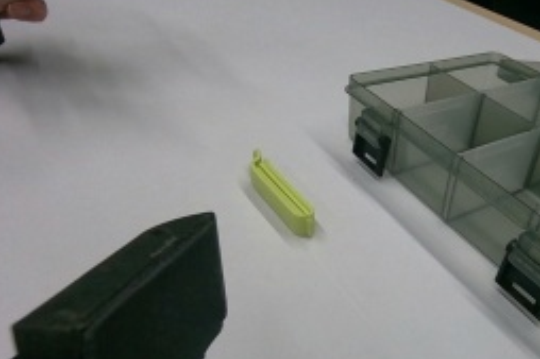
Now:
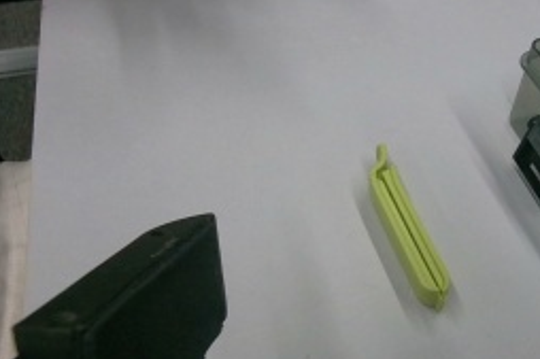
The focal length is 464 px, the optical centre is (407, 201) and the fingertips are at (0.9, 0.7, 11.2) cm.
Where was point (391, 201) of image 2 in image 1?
[267, 177]
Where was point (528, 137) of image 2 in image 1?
[357, 131]
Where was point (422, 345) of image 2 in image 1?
[300, 257]
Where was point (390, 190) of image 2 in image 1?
[265, 171]
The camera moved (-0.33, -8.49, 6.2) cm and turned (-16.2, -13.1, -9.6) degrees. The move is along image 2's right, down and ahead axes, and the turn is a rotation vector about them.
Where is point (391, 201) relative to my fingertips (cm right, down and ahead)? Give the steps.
Same point in image 1: (267, 177)
Lens distortion: small
Without the rotation = (267, 177) rotated by (16.2, 13.1, 9.6) degrees = (389, 29)
Disparity in y = 29 - 201 = -172 px
Pixels from centre = 29 - 201 = -172 px
Depth = (focal length * move down - pixels from centre * move ahead) / disparity = (464 * (-8.49) - (-172) * 6.2) / (-172) = (-3939.36 - (-1066.4)) / (-172) = -2872.96 / (-172) = 16.7 cm
Right of the camera = (x - centre x) * depth / focal length = (391 - 407) * 16.7 / 464 = -0.6 cm
Down from the camera = (y - centre y) * depth / focal length = (201 - 201) * 16.7 / 464 = 0.0 cm
Offset = (right, down, depth) - fingertips = (-0.6, 0.0, 16.7) - (0.9, 0.7, 11.2) = (-1.5, -0.7, 5.5) cm
Between the fingers? no
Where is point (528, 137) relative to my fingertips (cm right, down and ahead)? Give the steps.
Same point in image 1: (357, 131)
Lens distortion: small
Without the rotation = (357, 131) rotated by (16.2, 13.1, 9.6) degrees = (490, -13)
Disparity in y = -13 - 137 = -150 px
Pixels from centre = -13 - 201 = -214 px
Depth = (focal length * move down - pixels from centre * move ahead) / disparity = (464 * (-8.49) - (-214) * 6.2) / (-150) = (-3939.36 - (-1326.8)) / (-150) = -2612.56 / (-150) = 17.4 cm
Right of the camera = (x - centre x) * depth / focal length = (528 - 407) * 17.4 / 464 = 4.5 cm
Down from the camera = (y - centre y) * depth / focal length = (137 - 201) * 17.4 / 464 = -2.4 cm
Offset = (right, down, depth) - fingertips = (4.5, -2.4, 17.4) - (0.9, 0.7, 11.2) = (3.6, -3.1, 6.2) cm
Between the fingers? no
